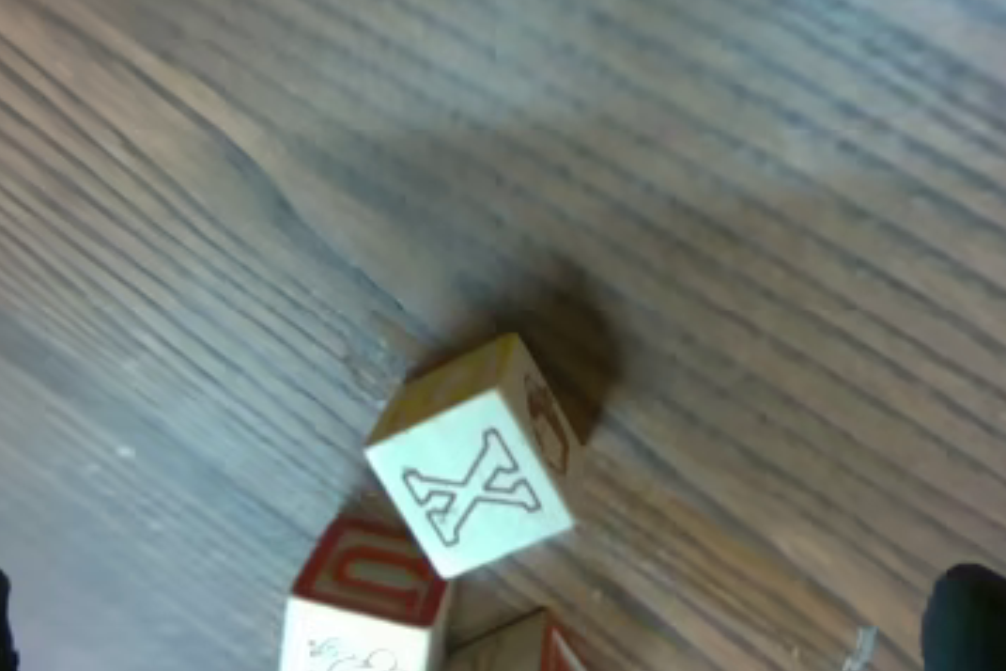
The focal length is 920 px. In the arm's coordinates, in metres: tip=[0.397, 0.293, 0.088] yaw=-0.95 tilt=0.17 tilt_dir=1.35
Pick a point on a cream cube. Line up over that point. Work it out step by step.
Cream cube: at (474, 449)
Spot straight below the gripper: (542, 303)
Offset right in the image ≈ -0.010 m
Offset up in the image ≈ -0.017 m
Image right, in the arm's axes = (cos(yaw), sin(yaw)) = (cos(-0.95), sin(-0.95)) = (0.582, -0.813)
Image up, in the arm's axes = (-sin(yaw), cos(yaw)) = (0.813, 0.582)
Move = offset right × image right + offset up × image up = -0.010 × (0.582, -0.813) + (-0.017) × (0.813, 0.582) = (-0.020, -0.002) m
Goal = tip + move = (0.397, 0.293) + (-0.020, -0.002) = (0.377, 0.291) m
Length of the move = √((-0.020)² + (-0.002)²) = 0.02010 m
Lined up before the move (within 0.02 m)? 0.02010 ≥ 0.02, so no
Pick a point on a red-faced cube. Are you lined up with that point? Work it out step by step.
Red-faced cube: at (367, 599)
Spot straight below the gripper: (542, 303)
Offset right in the image ≈ -0.032 m
Offset up in the image ≈ -0.056 m
Image right, in the arm's axes = (cos(yaw), sin(yaw)) = (cos(-0.95), sin(-0.95)) = (0.582, -0.813)
Image up, in the arm's axes = (-sin(yaw), cos(yaw)) = (0.813, 0.582)
Move = offset right × image right + offset up × image up = -0.032 × (0.582, -0.813) + (-0.056) × (0.813, 0.582) = (-0.064, -0.007) m
Goal = tip + move = (0.397, 0.293) + (-0.064, -0.007) = (0.333, 0.286) m
Length of the move = √((-0.064)² + (-0.007)²) = 0.064 m
Lined up (within 0.02 m)? 0.064 ≥ 0.02, so no
